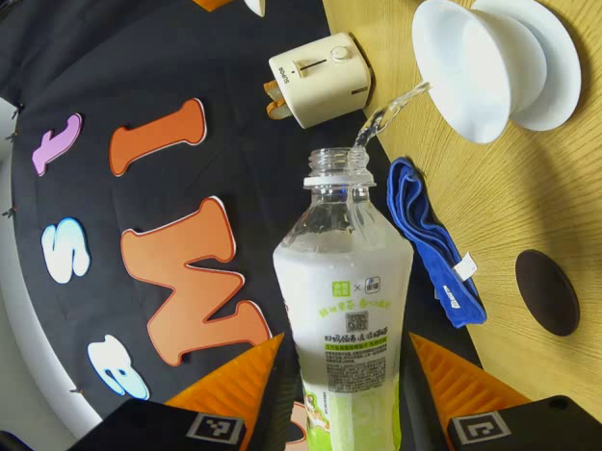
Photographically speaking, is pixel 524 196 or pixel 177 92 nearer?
pixel 524 196

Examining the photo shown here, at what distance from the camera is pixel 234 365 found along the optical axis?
0.113 m

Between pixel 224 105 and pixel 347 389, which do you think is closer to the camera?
pixel 347 389

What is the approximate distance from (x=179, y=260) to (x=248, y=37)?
2.032 feet

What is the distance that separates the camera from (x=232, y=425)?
2.71 inches

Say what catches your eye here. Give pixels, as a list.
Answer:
- clear water bottle [347, 301]
- open white teacup [473, 71]
- dark round coaster [547, 291]

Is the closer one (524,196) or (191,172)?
(524,196)

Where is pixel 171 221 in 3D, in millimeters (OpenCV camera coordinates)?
(-266, -6, 588)

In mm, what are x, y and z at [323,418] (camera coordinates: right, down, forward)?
(6, 104, 116)

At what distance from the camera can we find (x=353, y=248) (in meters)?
0.102

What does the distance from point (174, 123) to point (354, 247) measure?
68.3cm

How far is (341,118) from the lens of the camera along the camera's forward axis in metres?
0.598

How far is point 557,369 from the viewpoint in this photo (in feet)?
0.764

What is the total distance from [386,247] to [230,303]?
1.620 feet

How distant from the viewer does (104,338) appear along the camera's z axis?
64.3 cm

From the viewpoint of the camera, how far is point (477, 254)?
367mm

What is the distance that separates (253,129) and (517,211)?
1.741ft

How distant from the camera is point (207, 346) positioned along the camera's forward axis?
1.784 feet
